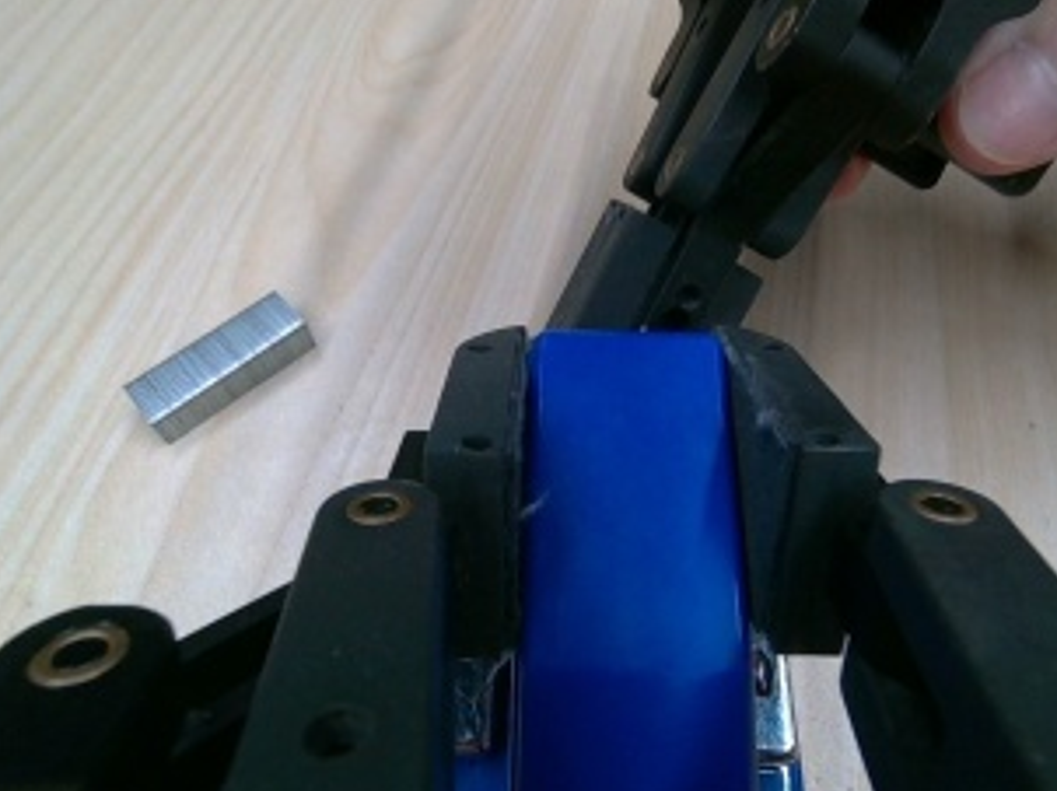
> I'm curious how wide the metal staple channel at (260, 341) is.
That'd be about 1.4 centimetres.
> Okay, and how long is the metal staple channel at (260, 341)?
Roughly 3.5 centimetres.
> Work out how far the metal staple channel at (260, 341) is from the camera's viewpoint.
15.6 centimetres, roughly.
